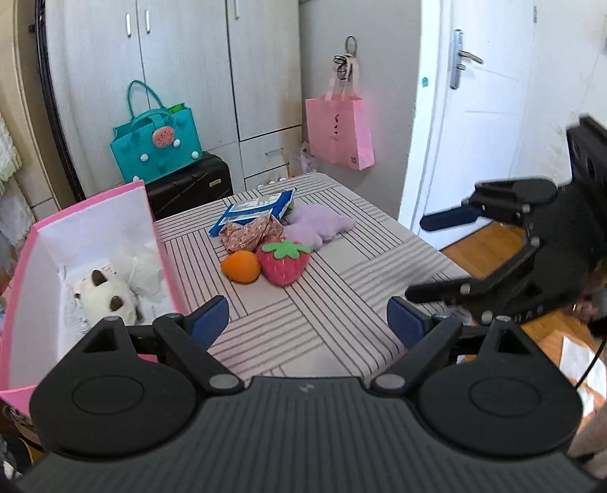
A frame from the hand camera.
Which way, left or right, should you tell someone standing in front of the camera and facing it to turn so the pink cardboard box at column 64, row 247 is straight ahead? right
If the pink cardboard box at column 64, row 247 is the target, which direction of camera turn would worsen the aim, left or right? right
